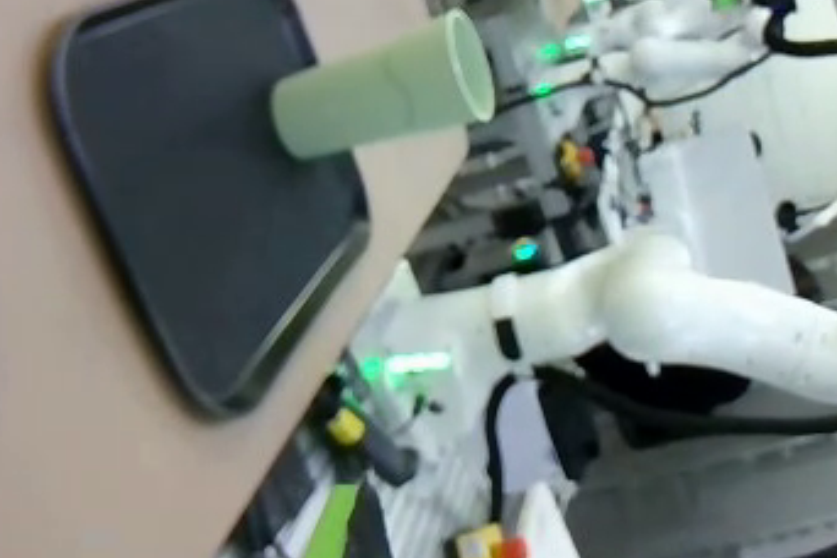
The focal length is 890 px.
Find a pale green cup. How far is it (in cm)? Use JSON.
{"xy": [422, 81], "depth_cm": 64.5}
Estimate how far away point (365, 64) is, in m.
0.657
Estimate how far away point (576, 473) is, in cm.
262.0
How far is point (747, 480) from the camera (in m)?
3.992
